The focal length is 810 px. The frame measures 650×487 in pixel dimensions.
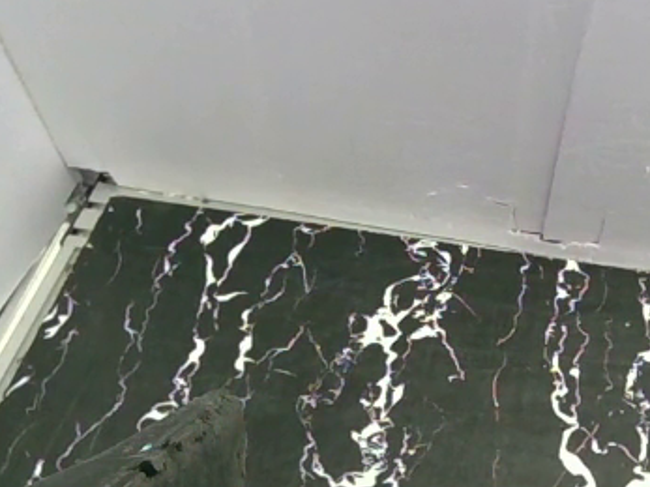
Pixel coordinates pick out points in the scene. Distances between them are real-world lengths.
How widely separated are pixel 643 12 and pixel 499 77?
9.9cm

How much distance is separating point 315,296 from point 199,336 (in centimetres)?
8.8

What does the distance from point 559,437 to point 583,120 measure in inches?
8.30

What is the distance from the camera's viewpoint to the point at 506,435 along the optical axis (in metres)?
0.519

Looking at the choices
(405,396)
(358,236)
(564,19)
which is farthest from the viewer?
(358,236)

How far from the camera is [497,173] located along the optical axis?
58.2 cm

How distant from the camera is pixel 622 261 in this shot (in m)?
0.601

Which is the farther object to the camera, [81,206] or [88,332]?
[81,206]

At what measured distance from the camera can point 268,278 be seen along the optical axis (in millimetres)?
627

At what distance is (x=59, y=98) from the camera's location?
2.178ft

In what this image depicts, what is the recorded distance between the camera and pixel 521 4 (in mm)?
479

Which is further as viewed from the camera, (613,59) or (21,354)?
(21,354)

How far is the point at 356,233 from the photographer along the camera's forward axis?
2.123 feet

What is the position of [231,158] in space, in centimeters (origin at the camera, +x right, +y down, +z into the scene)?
(-6.9, -6.5, 65.6)

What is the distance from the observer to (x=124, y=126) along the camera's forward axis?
2.186ft

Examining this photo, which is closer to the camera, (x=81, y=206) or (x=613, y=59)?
(x=613, y=59)

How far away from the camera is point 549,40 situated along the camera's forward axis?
492 millimetres

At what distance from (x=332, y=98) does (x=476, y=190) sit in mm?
124

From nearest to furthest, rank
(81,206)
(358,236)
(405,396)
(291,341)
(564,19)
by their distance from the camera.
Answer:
1. (564,19)
2. (405,396)
3. (291,341)
4. (358,236)
5. (81,206)

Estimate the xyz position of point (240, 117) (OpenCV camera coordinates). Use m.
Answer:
(-0.058, -0.091, 0.619)

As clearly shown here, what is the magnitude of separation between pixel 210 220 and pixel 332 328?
5.79 inches

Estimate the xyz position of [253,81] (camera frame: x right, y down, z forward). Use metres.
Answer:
(-0.046, -0.111, 0.590)

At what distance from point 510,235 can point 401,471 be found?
0.211 meters
